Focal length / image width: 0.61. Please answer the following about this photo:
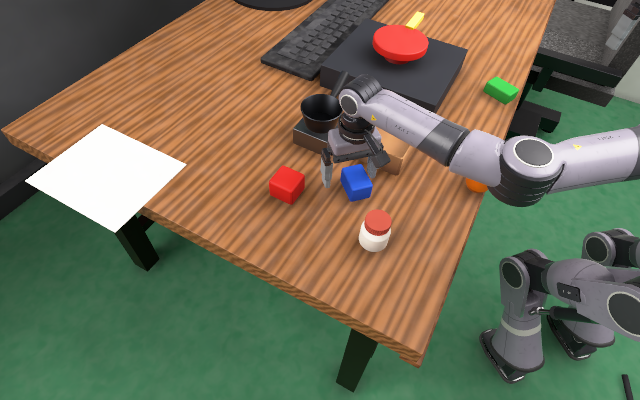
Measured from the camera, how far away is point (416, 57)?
1.053 meters

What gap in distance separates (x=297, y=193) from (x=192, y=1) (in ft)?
6.271

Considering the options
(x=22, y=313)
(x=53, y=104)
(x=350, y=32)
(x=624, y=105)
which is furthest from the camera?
(x=624, y=105)

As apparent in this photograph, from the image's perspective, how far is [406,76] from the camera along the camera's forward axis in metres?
1.068

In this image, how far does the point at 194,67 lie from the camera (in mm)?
1169

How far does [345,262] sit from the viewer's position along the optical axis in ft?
2.600

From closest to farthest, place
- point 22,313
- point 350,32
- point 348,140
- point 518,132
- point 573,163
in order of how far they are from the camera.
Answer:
1. point 573,163
2. point 348,140
3. point 350,32
4. point 22,313
5. point 518,132

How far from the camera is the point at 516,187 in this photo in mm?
563

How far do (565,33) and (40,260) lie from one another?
2.446m

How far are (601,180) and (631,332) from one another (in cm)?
50.3

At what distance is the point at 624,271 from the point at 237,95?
106.7 cm

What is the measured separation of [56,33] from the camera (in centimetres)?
166.6

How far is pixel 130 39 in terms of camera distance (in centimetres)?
200.1

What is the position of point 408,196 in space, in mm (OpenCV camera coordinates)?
(201, -8, 904)

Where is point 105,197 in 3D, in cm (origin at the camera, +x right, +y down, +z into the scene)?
(-46.5, -0.5, 86.2)

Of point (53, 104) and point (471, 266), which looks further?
point (471, 266)

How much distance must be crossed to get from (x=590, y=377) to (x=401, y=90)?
1.253 metres

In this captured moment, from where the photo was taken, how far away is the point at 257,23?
4.383 feet

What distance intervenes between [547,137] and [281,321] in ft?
5.784

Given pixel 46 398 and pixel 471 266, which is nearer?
pixel 46 398

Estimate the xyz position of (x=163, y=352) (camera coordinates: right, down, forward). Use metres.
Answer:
(-0.556, 0.541, 1.412)

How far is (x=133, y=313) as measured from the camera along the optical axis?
4.899 feet
